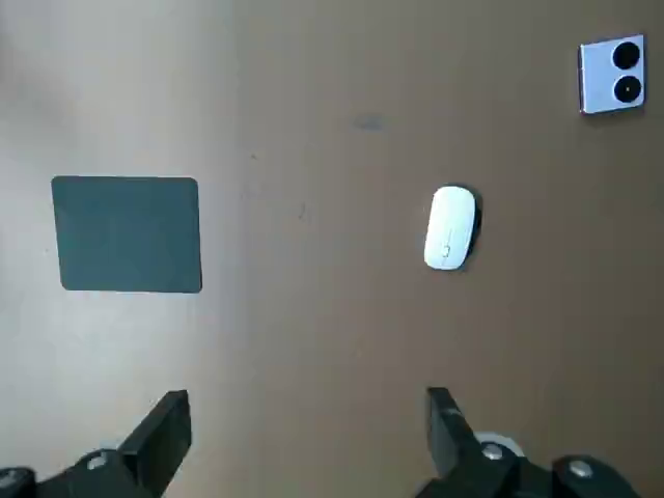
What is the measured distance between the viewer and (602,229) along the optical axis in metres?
0.542

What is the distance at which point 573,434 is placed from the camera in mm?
593

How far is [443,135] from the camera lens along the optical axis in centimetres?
52.9

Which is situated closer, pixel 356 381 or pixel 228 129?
pixel 228 129

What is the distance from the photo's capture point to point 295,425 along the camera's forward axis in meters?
0.608

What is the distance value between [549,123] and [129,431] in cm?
75.5

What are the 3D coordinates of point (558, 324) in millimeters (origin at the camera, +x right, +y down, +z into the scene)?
(320, 104, 566)

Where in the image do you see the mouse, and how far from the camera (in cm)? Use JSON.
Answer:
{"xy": [450, 226], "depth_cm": 52.7}

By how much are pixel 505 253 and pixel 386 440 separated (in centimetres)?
32.9

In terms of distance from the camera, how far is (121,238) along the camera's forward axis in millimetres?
569

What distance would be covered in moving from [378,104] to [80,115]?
1.324 ft

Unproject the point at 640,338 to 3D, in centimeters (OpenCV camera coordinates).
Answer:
(43.6, 12.5, 56.5)

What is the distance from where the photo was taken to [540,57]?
509mm

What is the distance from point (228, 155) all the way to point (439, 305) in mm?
359

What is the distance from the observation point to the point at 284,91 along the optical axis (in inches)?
20.75

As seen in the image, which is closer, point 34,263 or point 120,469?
point 120,469

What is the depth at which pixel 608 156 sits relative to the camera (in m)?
0.526
